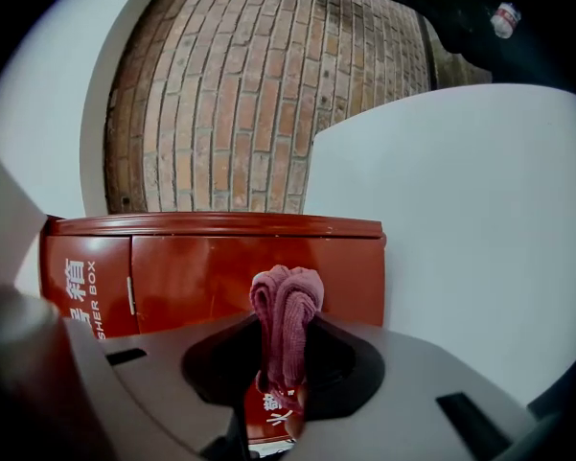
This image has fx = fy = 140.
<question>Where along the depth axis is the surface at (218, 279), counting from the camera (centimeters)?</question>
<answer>11.6cm</answer>
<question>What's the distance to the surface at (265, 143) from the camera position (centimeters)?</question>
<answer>40.1cm</answer>
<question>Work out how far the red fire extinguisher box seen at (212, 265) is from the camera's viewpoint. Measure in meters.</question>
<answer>0.116m</answer>
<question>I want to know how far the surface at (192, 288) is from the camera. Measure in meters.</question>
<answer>0.108m</answer>
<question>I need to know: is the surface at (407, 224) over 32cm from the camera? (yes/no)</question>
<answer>no</answer>
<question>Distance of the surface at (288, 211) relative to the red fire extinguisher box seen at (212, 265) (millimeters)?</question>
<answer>398mm</answer>
